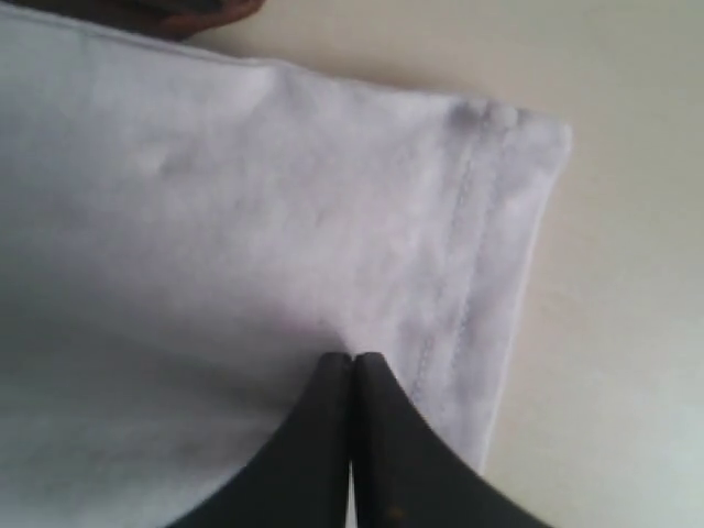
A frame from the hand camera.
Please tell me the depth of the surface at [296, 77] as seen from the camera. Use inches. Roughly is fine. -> ~5 inches
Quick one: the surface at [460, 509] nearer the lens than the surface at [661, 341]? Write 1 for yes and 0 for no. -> 1
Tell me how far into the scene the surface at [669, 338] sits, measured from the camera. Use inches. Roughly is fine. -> ~5 inches
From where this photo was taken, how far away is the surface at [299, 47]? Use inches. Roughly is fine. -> ~5 inches
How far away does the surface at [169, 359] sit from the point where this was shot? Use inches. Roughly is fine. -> ~5 inches
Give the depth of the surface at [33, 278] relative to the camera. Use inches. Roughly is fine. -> ~5 inches
